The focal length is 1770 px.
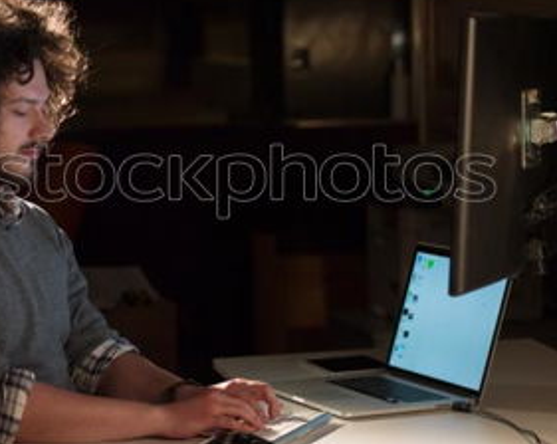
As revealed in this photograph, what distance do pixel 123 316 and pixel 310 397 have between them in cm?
143

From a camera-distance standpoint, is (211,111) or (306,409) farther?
(211,111)

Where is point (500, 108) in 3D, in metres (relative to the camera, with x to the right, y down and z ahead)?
(0.29, -0.15, 2.35)

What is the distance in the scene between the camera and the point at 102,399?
104 inches

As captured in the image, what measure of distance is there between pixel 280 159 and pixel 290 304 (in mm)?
470

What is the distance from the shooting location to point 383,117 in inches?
234

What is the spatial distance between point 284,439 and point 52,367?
443mm

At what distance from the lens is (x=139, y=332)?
429 cm

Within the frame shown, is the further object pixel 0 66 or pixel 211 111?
pixel 211 111

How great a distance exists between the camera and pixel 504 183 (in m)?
2.37

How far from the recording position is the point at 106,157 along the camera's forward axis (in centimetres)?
556

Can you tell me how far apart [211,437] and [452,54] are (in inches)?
108

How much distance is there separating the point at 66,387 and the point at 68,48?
56 centimetres

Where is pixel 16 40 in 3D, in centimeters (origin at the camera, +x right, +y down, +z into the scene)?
(-41, -29, 277)

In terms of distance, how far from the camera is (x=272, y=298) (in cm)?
568

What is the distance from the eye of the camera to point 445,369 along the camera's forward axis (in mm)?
2973

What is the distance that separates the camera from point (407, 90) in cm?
589

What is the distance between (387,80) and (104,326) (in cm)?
306

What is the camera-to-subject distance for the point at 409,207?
4.48 m

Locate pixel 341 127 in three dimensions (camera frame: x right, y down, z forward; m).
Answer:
(0.21, -0.30, 5.74)
